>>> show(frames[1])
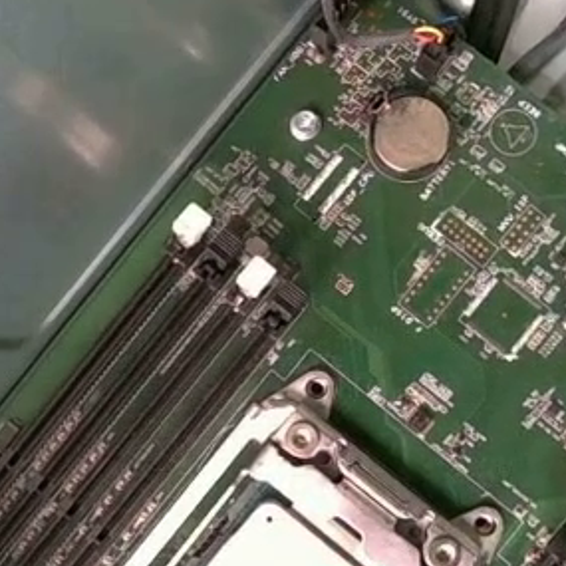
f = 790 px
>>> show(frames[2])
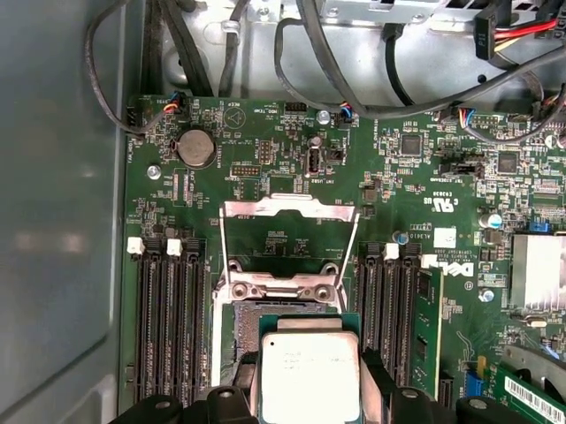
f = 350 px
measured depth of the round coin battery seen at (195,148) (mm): 190
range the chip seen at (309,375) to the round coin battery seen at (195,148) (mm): 127
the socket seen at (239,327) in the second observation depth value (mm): 195
